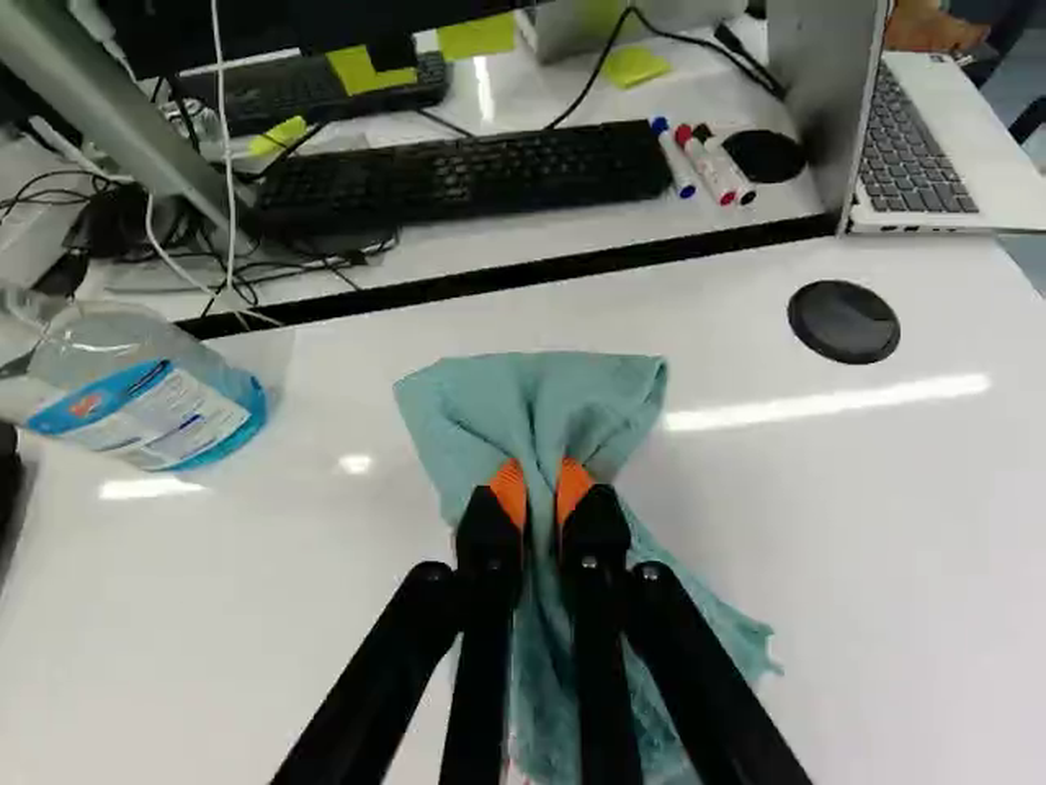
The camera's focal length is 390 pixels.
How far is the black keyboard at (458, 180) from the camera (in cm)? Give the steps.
Real size ≈ 43.0 cm
Edge pixels: (256, 202), (663, 158)
Size in the image = √((663 - 256)² + (202 - 158)²) = 409 px
Distance = focal length · real size / size in the image = 390 · 43.0 / 409 = 41.0 cm
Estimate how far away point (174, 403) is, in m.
0.27
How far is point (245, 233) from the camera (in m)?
0.40
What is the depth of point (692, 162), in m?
0.42
